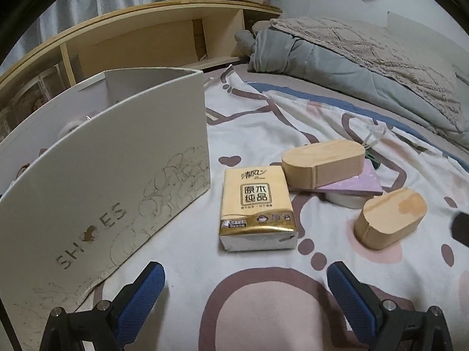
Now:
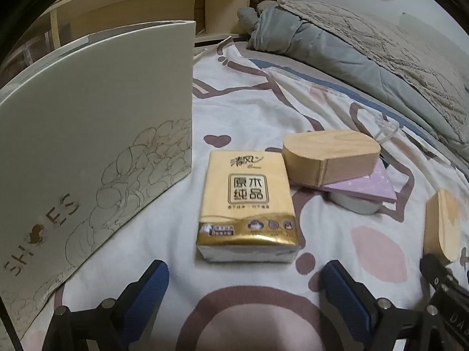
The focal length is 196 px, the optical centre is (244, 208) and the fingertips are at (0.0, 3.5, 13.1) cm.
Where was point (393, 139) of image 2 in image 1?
[384, 140]
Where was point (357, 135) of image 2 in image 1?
[344, 143]
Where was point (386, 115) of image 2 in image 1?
[376, 120]
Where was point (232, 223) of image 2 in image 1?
[244, 218]
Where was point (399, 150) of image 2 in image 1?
[389, 150]
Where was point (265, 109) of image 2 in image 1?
[267, 130]
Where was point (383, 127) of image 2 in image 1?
[373, 130]
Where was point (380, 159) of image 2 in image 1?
[369, 160]
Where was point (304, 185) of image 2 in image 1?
[301, 189]
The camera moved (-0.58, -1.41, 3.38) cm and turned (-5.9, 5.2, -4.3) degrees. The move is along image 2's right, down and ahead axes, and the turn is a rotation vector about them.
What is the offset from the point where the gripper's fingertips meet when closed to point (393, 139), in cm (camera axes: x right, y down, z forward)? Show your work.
Same point in image 1: (384, 140)
Lens distortion: too large to triangulate
Estimated depth ≈ 17.9 cm
Right of the camera ≈ 18.5 cm
Down from the camera ≈ -8.5 cm
From the fingertips = (right, down, depth) - fingertips = (18.5, -8.5, 17.9) - (0.0, 3.5, 13.1) = (18.5, -12.0, 4.8) cm
Is that point where the fingertips would close? no
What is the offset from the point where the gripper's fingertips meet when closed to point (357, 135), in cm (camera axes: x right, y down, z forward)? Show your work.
Same point in image 1: (344, 143)
Lens distortion: too large to triangulate
Estimated depth ≈ 14.1 cm
Right of the camera ≈ 9.8 cm
Down from the camera ≈ -6.3 cm
From the fingertips = (right, down, depth) - fingertips = (9.8, -6.3, 14.1) - (0.0, 3.5, 13.1) = (9.8, -9.8, 1.0) cm
Is that point where the fingertips would close? no
